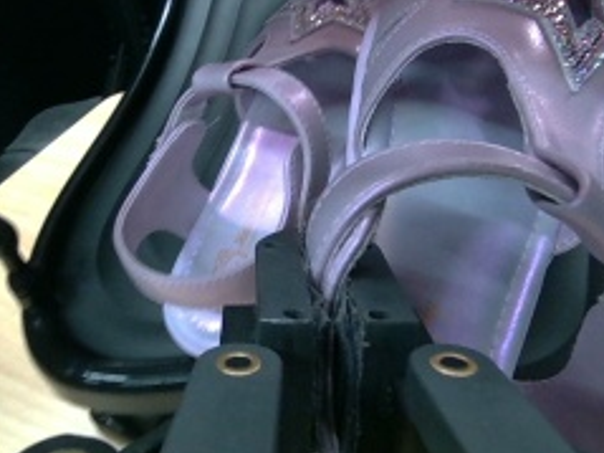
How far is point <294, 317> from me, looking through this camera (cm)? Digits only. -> 8.0
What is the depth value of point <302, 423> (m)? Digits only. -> 0.078
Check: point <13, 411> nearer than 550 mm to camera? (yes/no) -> Yes
